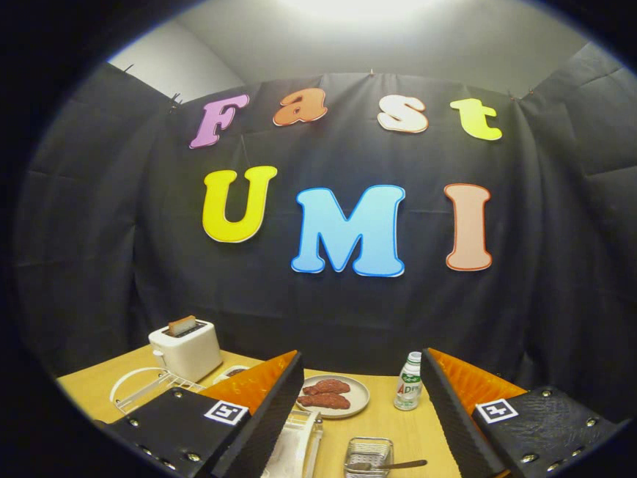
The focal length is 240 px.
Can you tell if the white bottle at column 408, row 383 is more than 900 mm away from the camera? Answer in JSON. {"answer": false}
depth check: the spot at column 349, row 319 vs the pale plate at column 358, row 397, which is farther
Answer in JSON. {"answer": "spot at column 349, row 319"}
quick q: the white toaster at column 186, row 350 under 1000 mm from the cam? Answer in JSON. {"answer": true}
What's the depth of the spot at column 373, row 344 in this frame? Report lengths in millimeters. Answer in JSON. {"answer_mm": 635}
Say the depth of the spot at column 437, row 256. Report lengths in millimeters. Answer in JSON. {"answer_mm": 619}
